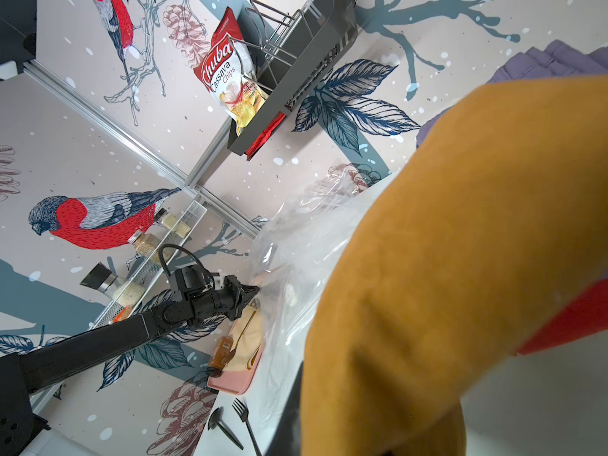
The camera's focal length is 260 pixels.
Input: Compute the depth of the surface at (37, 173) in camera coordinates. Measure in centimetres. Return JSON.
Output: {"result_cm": 78.8}
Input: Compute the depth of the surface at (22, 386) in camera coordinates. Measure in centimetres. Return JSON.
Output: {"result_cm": 38.5}
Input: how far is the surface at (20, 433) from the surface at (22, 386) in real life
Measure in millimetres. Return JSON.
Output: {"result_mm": 53}
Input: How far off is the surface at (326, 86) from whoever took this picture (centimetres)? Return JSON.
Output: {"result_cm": 67.5}
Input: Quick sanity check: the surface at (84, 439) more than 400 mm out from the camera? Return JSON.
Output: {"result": true}
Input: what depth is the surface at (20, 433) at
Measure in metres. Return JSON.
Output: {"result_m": 0.366}
